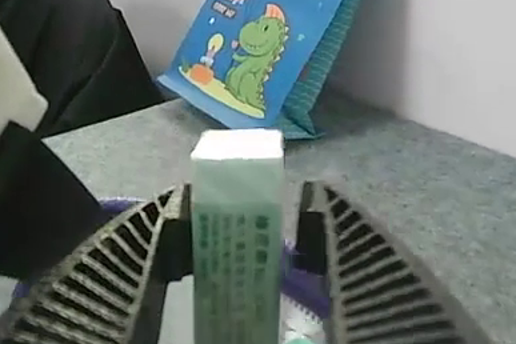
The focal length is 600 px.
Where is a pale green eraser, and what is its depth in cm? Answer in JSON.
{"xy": [236, 299], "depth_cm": 12.1}
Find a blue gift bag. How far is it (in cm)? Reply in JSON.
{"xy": [276, 4], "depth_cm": 59.4}
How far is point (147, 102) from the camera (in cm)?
84.3
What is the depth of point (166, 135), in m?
0.603
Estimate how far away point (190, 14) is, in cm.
93.6
